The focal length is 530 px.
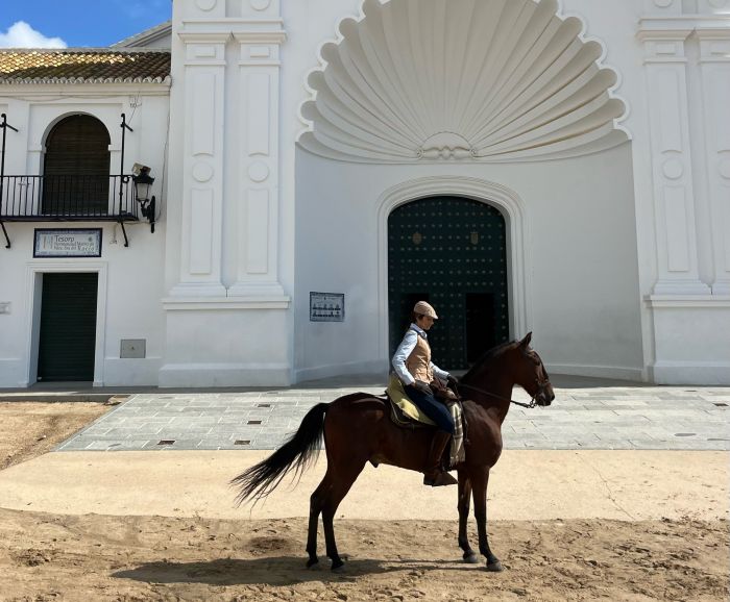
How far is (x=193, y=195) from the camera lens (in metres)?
11.2

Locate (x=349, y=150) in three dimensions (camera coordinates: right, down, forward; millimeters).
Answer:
(-382, -3811, 13398)

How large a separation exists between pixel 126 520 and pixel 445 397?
9.63ft

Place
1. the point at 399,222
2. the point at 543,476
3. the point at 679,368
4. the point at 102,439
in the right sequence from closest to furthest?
1. the point at 543,476
2. the point at 102,439
3. the point at 679,368
4. the point at 399,222

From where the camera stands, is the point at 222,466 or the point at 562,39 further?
the point at 562,39

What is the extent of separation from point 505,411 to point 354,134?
35.3 ft

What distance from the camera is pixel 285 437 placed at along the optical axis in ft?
23.1

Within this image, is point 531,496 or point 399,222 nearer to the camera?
point 531,496

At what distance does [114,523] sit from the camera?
4387mm

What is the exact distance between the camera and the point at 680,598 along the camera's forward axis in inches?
124

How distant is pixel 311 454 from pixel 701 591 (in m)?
2.58

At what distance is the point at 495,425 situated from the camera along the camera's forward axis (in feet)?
12.4

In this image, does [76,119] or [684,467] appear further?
[76,119]

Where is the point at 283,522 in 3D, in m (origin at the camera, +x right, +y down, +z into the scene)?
(-0.69, 1.86, 4.44)

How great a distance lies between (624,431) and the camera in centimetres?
719

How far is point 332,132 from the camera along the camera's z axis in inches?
509

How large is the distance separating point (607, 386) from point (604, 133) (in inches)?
231

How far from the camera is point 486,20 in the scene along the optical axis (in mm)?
12664

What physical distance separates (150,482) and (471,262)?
10.5 metres

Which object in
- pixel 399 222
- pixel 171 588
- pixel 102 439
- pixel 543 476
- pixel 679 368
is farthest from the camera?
pixel 399 222

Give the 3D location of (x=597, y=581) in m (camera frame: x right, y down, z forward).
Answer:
(1.47, 1.79, 3.37)

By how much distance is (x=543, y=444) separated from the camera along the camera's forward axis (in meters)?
6.68

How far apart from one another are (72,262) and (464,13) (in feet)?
35.3
